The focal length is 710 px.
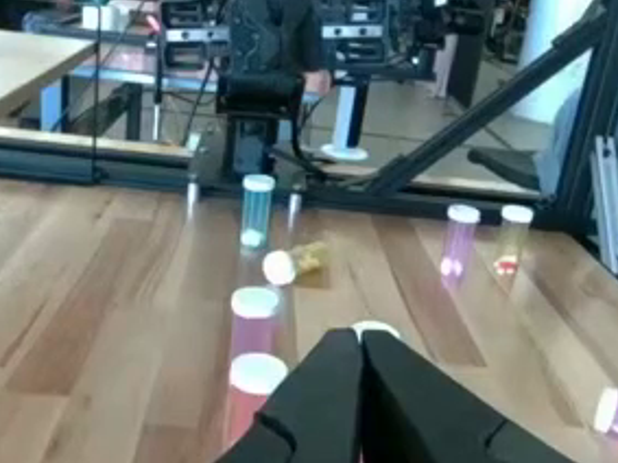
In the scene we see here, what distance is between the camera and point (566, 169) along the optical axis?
771 mm

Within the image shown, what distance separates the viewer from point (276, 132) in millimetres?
747

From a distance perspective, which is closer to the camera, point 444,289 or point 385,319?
point 385,319

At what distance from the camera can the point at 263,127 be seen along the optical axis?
736 mm

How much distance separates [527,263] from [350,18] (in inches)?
11.36

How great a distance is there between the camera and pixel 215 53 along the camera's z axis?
706 mm

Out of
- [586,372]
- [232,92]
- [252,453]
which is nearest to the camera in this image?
[252,453]

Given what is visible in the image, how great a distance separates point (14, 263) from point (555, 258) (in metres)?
0.501

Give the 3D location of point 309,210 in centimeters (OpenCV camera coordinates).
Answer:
(0.0, -2.2, 74.6)

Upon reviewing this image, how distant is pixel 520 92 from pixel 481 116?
0.149ft

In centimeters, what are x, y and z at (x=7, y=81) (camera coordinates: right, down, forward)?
(-19.4, -9.6, 45.3)

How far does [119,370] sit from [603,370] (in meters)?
0.336

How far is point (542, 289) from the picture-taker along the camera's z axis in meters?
0.629

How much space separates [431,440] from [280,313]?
0.453 metres

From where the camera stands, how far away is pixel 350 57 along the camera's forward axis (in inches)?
23.00

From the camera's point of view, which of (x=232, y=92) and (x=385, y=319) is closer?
(x=385, y=319)

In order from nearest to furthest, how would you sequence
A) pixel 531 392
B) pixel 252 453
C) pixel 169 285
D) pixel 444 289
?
pixel 252 453 < pixel 531 392 < pixel 169 285 < pixel 444 289

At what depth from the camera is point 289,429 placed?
72mm

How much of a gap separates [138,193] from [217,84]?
5.47 inches

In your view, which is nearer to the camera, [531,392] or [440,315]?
[531,392]

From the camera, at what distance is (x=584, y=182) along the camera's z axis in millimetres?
768

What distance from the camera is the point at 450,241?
2.037ft

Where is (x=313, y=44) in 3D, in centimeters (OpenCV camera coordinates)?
(0.4, -15.8, 60.2)
